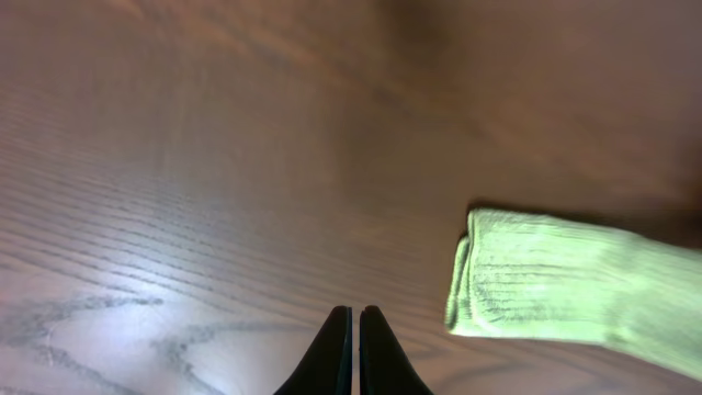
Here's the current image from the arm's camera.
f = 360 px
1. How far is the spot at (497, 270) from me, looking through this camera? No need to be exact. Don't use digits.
Thirty-one centimetres
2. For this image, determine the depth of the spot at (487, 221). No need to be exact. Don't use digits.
Thirty-one centimetres
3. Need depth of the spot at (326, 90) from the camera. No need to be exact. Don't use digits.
Twenty-seven centimetres
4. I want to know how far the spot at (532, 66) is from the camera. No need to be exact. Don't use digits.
Thirty-one centimetres
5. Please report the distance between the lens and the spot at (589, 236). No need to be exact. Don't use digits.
Thirty-four centimetres
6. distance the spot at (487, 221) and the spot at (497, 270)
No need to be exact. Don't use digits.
Five centimetres
